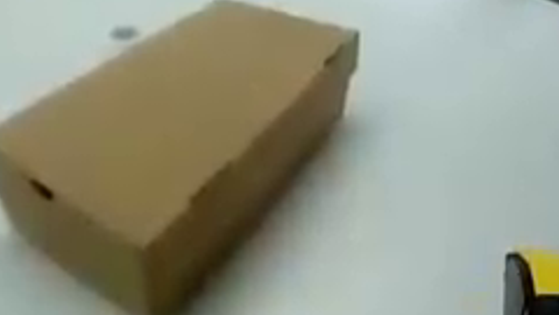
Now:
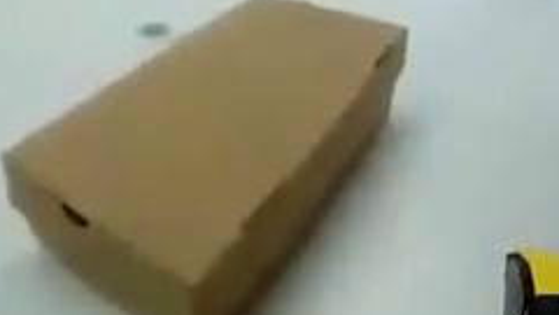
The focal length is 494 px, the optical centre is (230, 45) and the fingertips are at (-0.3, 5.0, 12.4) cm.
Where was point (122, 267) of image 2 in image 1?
[82, 239]
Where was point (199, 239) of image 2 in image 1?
[151, 212]
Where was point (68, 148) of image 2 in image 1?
[39, 132]
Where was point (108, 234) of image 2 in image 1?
[70, 206]
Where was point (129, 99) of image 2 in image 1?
[96, 91]
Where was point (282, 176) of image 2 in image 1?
[230, 157]
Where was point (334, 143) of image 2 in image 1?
[282, 132]
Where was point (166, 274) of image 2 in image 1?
[119, 238]
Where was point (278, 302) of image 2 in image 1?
[230, 280]
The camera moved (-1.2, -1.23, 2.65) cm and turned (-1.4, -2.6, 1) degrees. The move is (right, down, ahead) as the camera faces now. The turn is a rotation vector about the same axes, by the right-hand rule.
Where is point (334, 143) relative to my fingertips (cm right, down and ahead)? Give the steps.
In image 1: (282, 132)
Lens distortion: too large to triangulate
Estimated depth ≈ 30.9 cm
Right of the camera ≈ 6.7 cm
Down from the camera ≈ 6.3 cm
Offset = (right, down, depth) - fingertips = (6.7, 6.3, 30.9) - (-0.3, 5.0, 12.4) = (7.0, 1.3, 18.5) cm
Between the fingers? no
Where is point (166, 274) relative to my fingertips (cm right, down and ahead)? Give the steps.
In image 1: (119, 238)
Lens distortion: too large to triangulate
Estimated depth ≈ 20.8 cm
Right of the camera ≈ -2.9 cm
Down from the camera ≈ 10.5 cm
Offset = (right, down, depth) - fingertips = (-2.9, 10.5, 20.8) - (-0.3, 5.0, 12.4) = (-2.6, 5.5, 8.4) cm
Between the fingers? no
